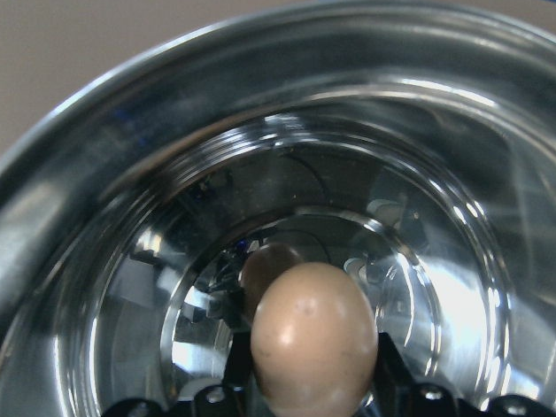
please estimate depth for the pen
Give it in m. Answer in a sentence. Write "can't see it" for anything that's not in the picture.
can't see it
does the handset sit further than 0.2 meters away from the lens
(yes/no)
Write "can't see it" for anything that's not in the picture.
can't see it
How far away does the point at (224, 223) sit from the point where this was shot, in m? Answer in a sentence.
The point at (224, 223) lies at roughly 0.184 meters from the camera.
Based on this photo, what's the distance between the point at (133, 159) and the point at (212, 405), in m? Answer in a sentence.
As the crow flies, the point at (133, 159) to the point at (212, 405) is 0.067 meters.
Give the pixel coordinates of an egg. Write "can't see it" for anything that's not in the picture.
(313, 341)
